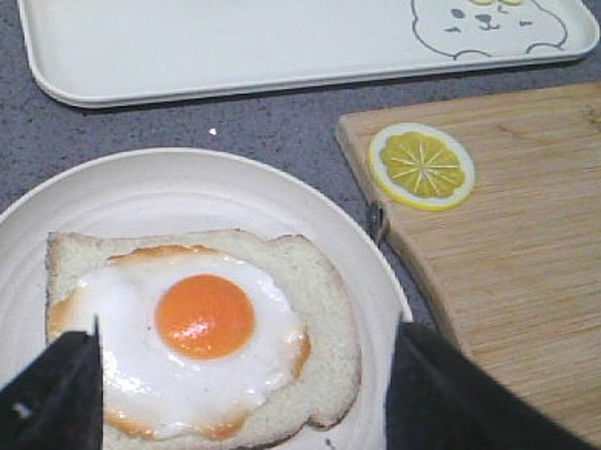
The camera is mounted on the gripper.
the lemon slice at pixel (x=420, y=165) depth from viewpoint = 39.8 centimetres.
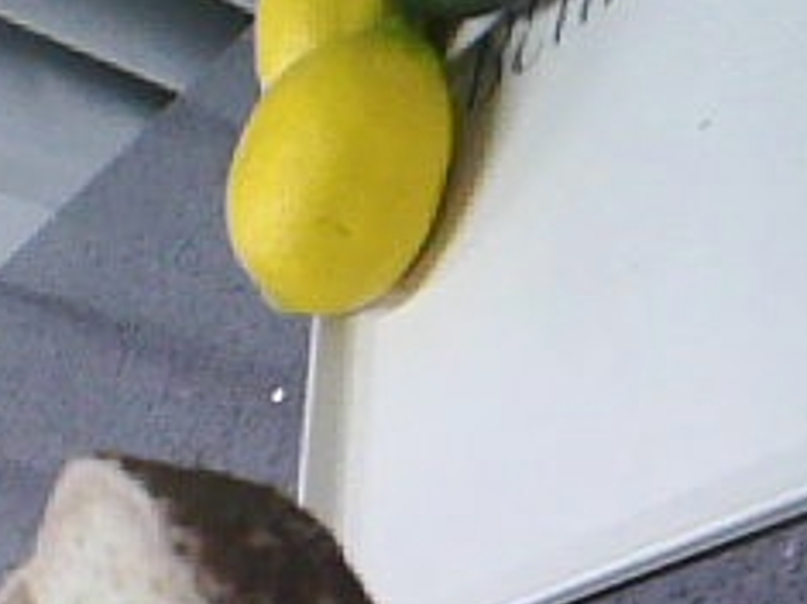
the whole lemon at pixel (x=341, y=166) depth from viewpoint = 48.0 centimetres.
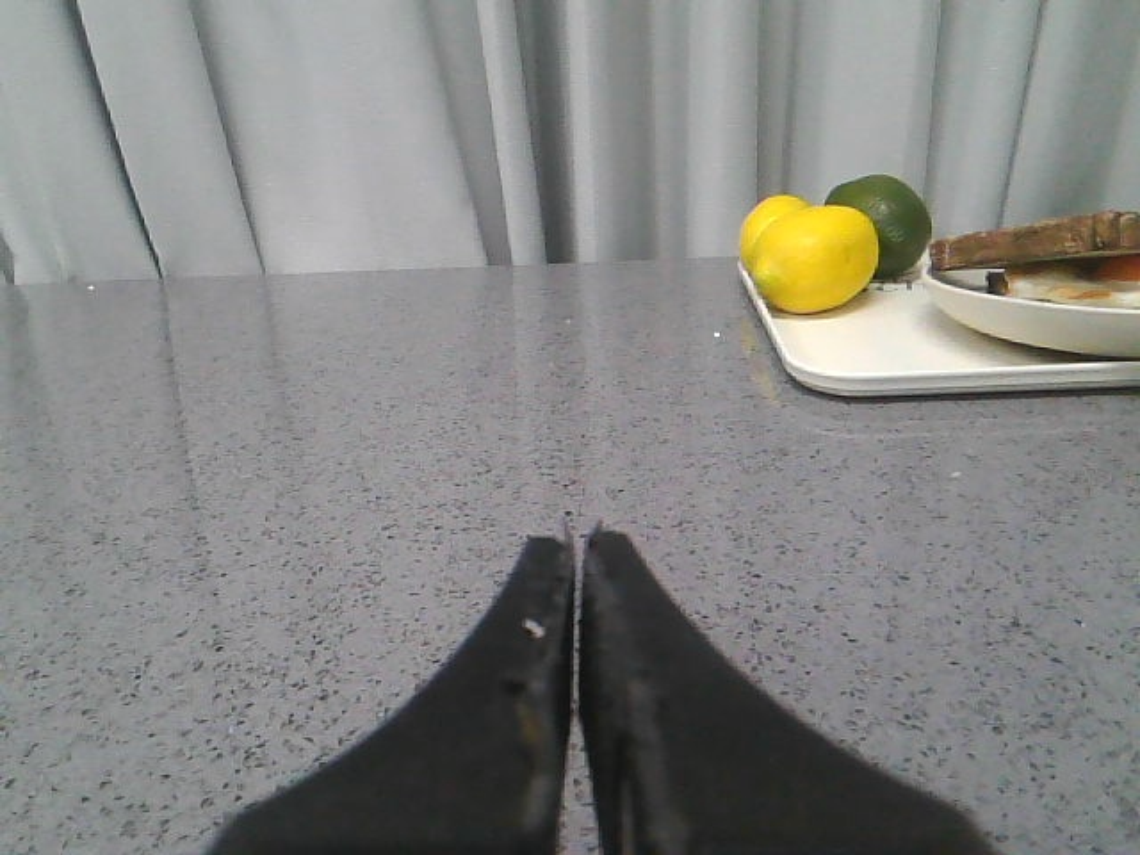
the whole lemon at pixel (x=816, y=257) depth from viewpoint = 49.9 centimetres.
